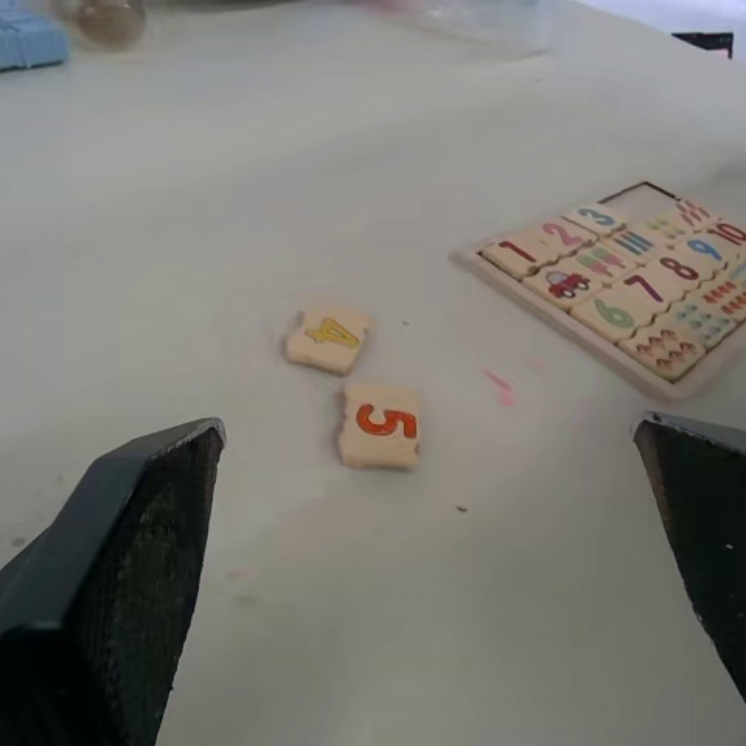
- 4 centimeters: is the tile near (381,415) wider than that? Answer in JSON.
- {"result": false}
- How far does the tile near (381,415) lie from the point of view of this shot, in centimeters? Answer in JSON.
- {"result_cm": 21.8}
